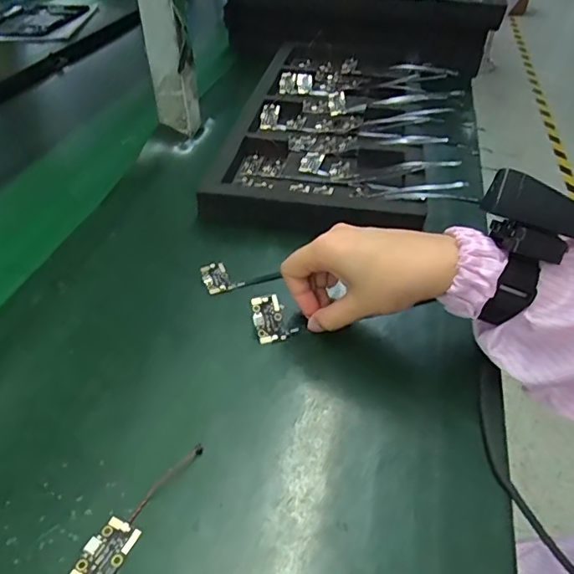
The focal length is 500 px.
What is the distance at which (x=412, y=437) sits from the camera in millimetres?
328

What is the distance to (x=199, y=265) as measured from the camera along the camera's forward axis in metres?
0.45

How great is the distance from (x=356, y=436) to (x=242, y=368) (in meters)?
0.10

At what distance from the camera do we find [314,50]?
83.2 cm

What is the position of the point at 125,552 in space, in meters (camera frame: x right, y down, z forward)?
(-0.088, 0.145, 0.273)

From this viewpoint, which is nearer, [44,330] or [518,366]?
[518,366]

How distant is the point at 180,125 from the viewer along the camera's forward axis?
608 mm

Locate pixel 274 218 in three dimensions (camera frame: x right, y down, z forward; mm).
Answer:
(-12, -65, 480)

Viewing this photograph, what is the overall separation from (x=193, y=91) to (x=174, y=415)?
411 mm

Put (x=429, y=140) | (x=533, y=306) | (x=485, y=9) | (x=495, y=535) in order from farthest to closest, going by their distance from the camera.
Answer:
(x=485, y=9)
(x=429, y=140)
(x=533, y=306)
(x=495, y=535)

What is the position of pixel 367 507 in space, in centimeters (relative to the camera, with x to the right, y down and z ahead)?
(4.8, 13.0, 29.5)

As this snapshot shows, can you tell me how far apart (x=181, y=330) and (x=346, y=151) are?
307 mm

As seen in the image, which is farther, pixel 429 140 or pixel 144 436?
pixel 429 140

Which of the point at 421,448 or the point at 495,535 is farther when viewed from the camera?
the point at 421,448

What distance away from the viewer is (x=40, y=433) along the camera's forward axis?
1.064 feet

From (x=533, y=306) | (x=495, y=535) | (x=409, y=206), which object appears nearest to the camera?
(x=495, y=535)

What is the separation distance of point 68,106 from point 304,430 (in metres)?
1.08

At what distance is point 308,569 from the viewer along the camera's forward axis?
26.8cm

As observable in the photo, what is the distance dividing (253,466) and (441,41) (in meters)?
0.77

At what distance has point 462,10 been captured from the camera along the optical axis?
2.572 feet

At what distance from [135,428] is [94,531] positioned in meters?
0.07

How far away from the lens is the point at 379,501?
0.30 meters

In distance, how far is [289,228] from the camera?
48.1 centimetres
